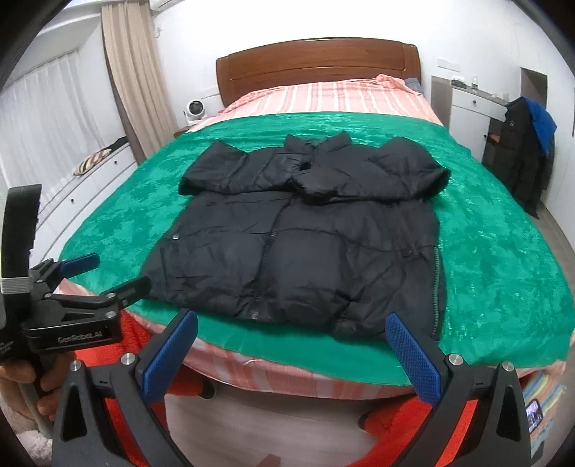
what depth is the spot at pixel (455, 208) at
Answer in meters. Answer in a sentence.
The spot at pixel (455, 208) appears at a camera distance of 0.390 m.
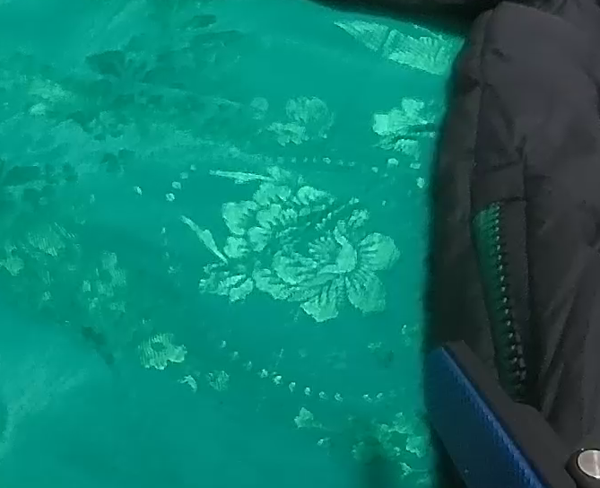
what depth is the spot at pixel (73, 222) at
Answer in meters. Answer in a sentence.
The spot at pixel (73, 222) appears at a camera distance of 0.162 m.
